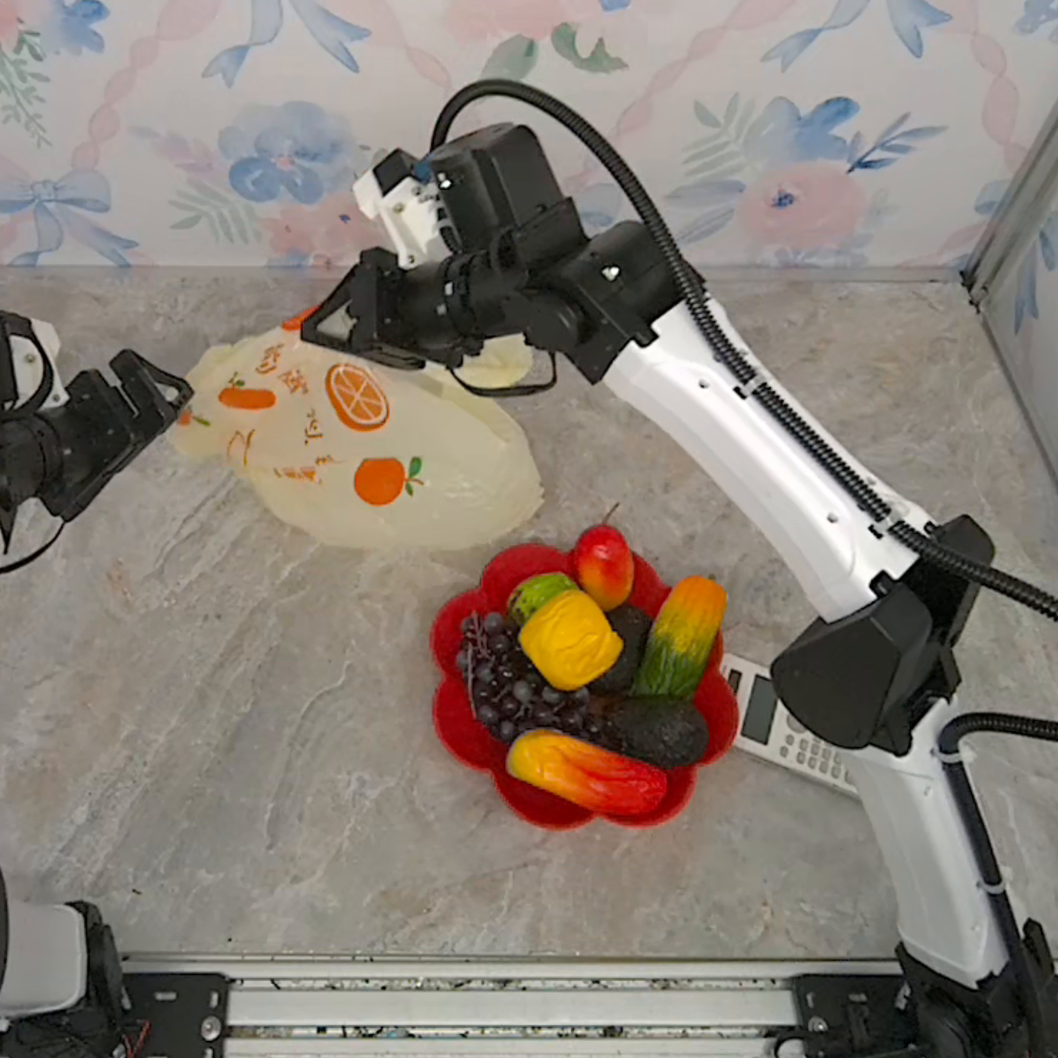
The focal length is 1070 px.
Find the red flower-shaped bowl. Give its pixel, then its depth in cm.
(457, 727), 86.6 cm
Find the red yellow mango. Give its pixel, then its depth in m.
(570, 767), 0.810 m
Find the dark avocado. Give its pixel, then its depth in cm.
(664, 728), 82.9 cm
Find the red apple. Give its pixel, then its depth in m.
(606, 560), 0.923 m
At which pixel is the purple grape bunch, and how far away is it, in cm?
(504, 686), 88.3 cm
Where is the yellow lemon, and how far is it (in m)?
(571, 643), 0.833 m
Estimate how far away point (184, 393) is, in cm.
83.5
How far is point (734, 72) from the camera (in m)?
1.085
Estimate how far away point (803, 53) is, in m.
1.076
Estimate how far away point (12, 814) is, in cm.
85.6
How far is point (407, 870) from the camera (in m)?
0.831
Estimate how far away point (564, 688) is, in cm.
85.7
